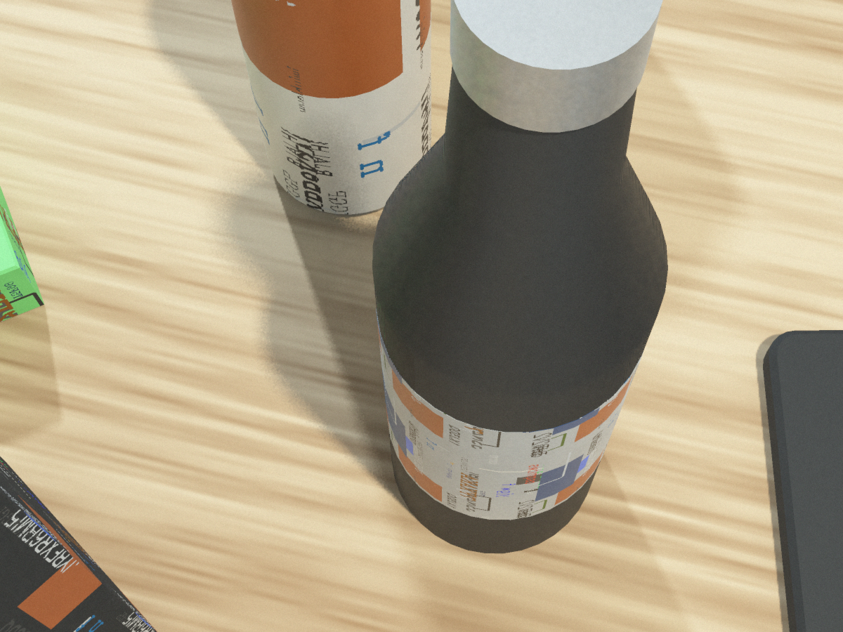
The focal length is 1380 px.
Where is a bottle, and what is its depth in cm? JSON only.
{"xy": [519, 272], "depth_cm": 24.3}
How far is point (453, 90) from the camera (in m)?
0.216
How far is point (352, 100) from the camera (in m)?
0.370
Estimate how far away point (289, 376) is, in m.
0.417
